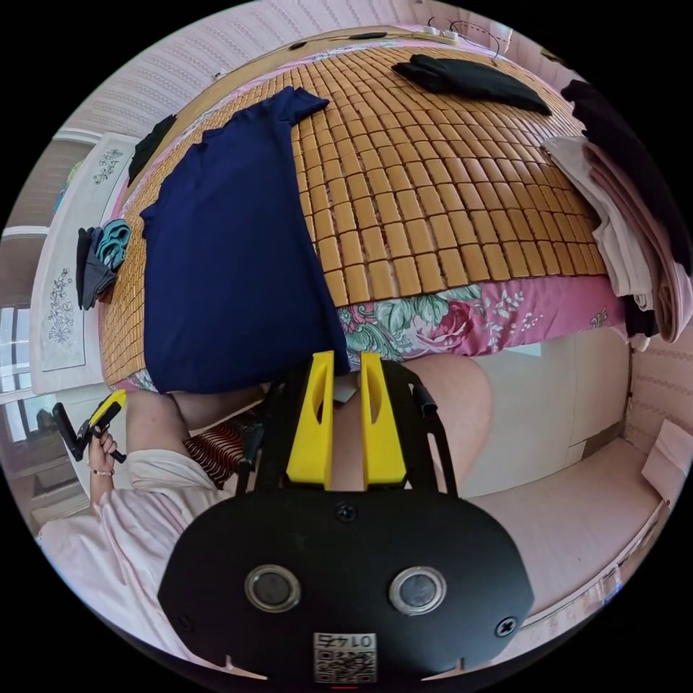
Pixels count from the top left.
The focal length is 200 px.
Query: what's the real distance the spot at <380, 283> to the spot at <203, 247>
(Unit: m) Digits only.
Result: 0.265
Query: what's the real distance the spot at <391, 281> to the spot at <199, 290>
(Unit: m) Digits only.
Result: 0.262
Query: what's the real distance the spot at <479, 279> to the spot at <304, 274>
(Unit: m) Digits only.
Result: 0.180
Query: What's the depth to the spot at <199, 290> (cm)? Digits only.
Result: 23.7
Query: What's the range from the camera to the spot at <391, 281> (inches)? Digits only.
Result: 7.4
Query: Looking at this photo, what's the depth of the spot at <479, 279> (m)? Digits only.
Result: 0.163
